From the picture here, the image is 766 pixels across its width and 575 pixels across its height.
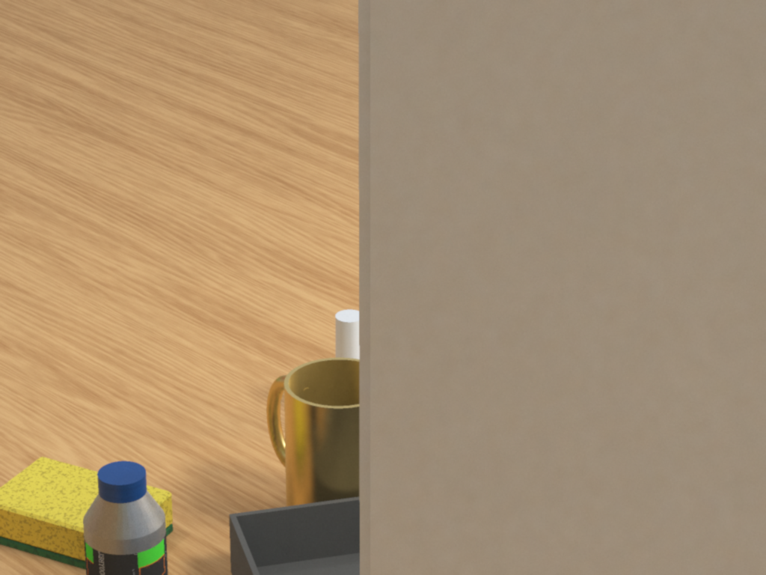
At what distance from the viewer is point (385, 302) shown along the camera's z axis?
98.2 cm

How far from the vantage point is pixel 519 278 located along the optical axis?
959mm

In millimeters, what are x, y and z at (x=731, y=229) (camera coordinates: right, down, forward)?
(143, -24, 923)

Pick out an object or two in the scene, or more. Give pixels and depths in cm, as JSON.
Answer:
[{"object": "bottle", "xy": [124, 525], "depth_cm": 138.8}]

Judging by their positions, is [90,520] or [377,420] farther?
[90,520]

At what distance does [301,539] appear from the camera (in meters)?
1.491

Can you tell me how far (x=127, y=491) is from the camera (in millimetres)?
1385

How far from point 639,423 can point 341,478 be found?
1.775ft

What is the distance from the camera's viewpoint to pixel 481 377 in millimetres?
984

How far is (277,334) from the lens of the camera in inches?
71.35

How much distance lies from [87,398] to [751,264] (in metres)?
0.875

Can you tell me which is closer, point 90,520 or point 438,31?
point 438,31

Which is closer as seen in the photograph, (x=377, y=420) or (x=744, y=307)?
(x=744, y=307)

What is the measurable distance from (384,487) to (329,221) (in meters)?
1.010

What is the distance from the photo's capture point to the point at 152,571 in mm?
1405

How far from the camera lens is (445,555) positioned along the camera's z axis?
1027 mm

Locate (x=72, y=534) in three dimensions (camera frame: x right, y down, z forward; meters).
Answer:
(-0.205, 0.163, 1.485)

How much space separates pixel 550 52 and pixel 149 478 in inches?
30.06
